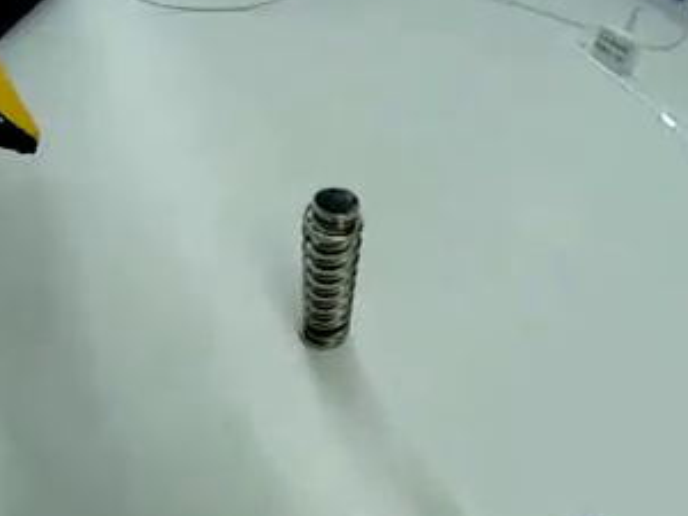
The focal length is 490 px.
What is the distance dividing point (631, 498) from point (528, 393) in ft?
0.179

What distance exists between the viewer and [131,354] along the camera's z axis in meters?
0.149

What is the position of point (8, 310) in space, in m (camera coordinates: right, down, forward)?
(-0.130, 0.015, 0.155)

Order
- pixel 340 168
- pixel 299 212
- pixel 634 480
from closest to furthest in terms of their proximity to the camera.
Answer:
pixel 634 480 → pixel 299 212 → pixel 340 168

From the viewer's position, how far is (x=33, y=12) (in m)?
0.409

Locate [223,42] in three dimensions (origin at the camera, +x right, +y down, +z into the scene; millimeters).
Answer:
(-80, -156, 313)

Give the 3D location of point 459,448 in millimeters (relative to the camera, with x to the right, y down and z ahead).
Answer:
(37, 57, 138)

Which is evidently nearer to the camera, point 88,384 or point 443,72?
point 88,384

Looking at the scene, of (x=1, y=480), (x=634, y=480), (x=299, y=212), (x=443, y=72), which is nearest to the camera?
(x=1, y=480)

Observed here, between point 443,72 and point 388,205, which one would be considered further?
point 443,72

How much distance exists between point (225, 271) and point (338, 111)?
124 mm

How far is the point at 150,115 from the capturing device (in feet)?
0.804

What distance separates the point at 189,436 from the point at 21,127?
4.53 inches

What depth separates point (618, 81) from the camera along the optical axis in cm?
36.0

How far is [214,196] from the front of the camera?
0.664 feet

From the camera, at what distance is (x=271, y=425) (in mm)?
138

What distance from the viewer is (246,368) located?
15.0 cm

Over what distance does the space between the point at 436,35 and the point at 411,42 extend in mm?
33

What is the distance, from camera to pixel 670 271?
0.674ft

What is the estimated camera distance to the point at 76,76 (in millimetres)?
283

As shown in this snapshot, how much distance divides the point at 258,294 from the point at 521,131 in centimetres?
18.7

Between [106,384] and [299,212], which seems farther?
[299,212]

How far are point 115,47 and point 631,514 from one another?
409 mm
